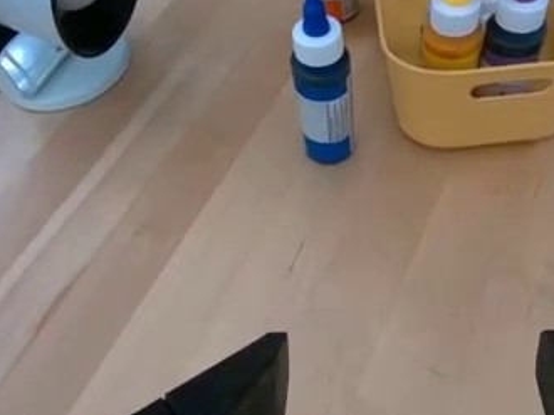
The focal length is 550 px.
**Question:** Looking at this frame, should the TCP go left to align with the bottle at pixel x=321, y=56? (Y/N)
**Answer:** Y

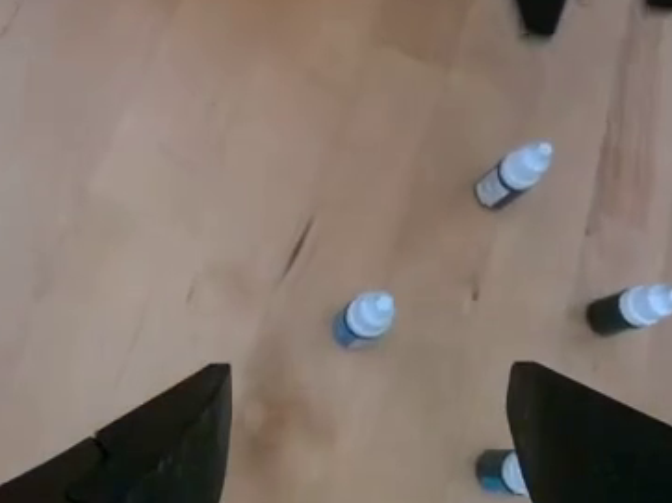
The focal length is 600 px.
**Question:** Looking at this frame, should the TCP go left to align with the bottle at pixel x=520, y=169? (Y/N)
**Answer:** N

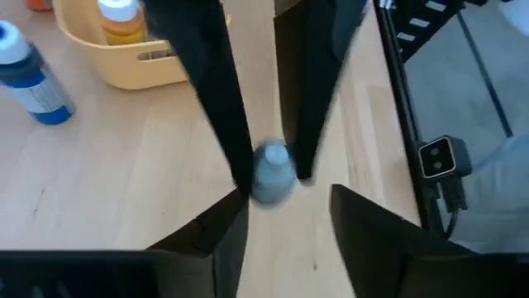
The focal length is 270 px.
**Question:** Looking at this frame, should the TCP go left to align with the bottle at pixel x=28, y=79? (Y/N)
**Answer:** Y

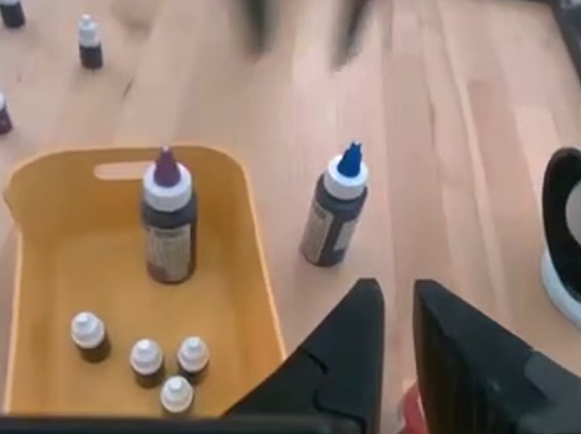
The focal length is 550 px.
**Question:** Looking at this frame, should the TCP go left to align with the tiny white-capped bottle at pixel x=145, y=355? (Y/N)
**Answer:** Y

